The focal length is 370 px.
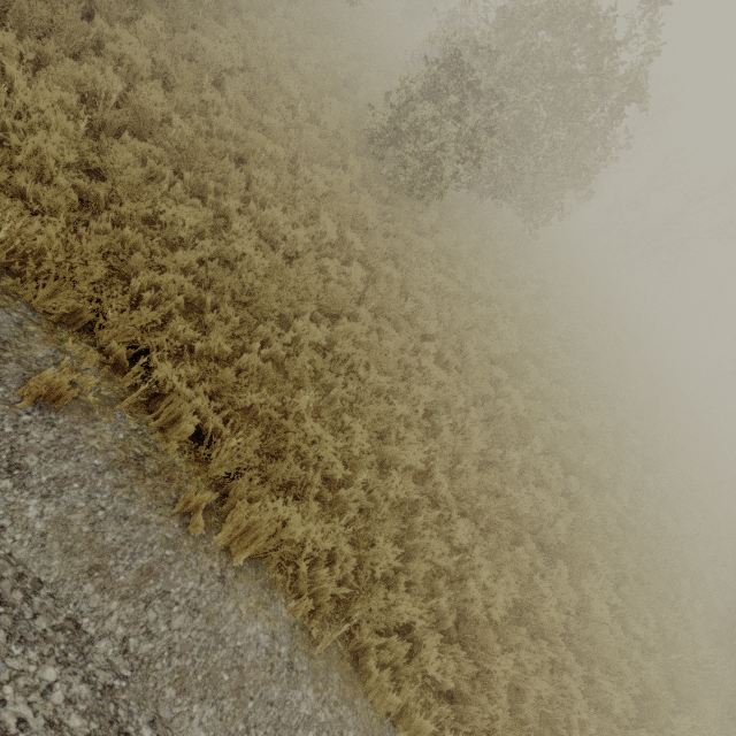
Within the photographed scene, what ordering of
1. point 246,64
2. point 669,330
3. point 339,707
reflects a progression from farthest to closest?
point 669,330 > point 246,64 > point 339,707

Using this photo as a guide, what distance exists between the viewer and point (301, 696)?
3.30m

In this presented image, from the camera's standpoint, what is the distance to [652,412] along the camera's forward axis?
18.2 metres

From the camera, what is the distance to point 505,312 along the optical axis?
12.0 metres

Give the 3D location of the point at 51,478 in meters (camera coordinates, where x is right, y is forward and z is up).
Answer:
(-2.53, 2.94, -0.89)

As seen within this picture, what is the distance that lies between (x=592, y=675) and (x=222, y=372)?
752cm

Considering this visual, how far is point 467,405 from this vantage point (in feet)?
26.1

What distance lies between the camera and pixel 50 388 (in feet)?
10.3

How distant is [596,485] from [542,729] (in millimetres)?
6303

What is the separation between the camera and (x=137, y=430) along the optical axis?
3693 mm

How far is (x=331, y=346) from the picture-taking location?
251 inches

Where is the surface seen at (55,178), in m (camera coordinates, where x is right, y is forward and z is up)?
(-3.70, 4.36, 2.24)

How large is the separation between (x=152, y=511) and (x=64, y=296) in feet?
7.71

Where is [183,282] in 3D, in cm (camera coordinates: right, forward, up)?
(-241, 481, 112)

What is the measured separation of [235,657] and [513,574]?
4.50m

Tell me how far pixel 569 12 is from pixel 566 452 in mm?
12332

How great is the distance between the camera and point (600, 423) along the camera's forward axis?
12070mm

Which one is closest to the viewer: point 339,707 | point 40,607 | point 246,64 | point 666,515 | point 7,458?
point 40,607

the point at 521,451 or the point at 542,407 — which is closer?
the point at 521,451

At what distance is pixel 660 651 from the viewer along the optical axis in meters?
8.08

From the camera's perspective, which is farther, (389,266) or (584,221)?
(584,221)

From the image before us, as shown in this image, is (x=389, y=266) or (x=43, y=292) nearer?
(x=43, y=292)
